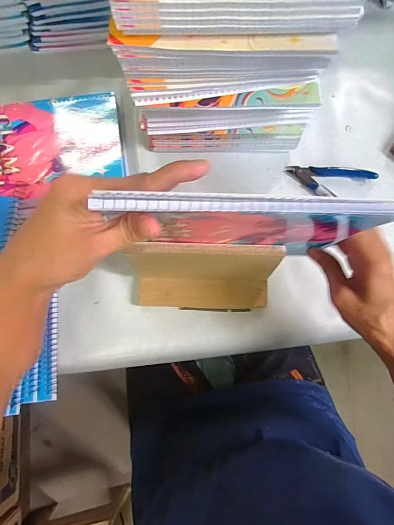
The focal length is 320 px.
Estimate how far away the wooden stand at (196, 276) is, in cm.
35.3
